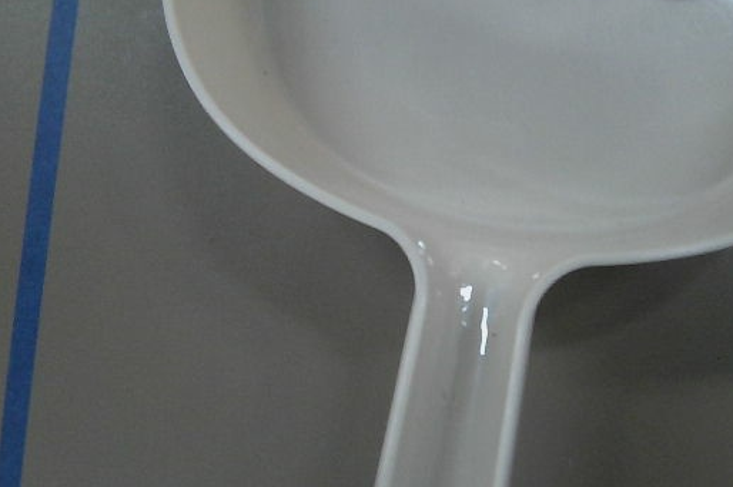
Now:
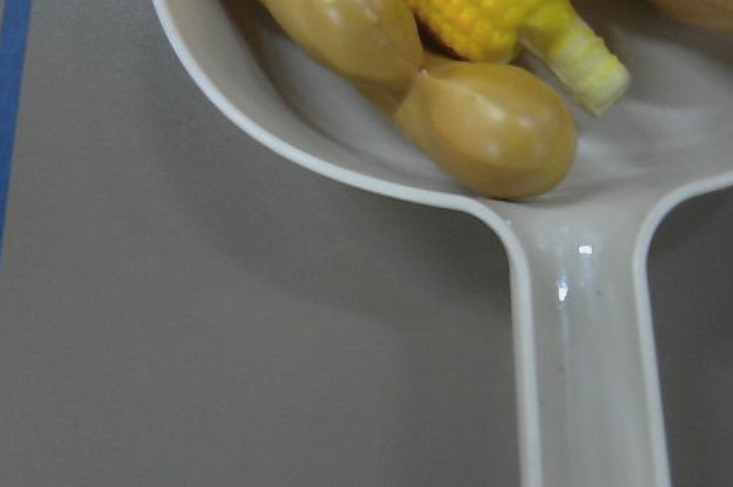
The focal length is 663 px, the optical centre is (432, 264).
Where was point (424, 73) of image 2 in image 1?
moved
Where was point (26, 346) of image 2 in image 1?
[58, 459]
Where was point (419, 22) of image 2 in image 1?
moved
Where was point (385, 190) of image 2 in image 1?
moved
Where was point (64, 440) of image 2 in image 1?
out of view
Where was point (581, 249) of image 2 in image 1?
moved
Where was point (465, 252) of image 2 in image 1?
hidden
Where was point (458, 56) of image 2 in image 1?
moved
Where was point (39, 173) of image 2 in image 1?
[69, 294]
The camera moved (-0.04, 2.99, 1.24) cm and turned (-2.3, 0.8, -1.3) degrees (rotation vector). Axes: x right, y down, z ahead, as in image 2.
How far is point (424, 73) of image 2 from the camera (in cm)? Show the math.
Match in image 1: it moved, so can't triangulate
Depth by eye ≈ 18.3 cm
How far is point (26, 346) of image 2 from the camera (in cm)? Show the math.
Match in image 1: (58, 459)
Lens distortion: small
Corrected for the turn = (58, 459) rotated by (2.3, -0.8, 1.3) degrees = (46, 423)
Parallax in y = 423 - 346 = 77 px
Pixels from centre = 423 - 264 = 159 px
Depth = (focal length × move down - pixels from centre × move ahead) / parallax = (663 × 2.99 - 159 × 1.24) / 77 = (1982.37 - 197.16) / 77 = 1785.21 / 77 = 23.2 cm
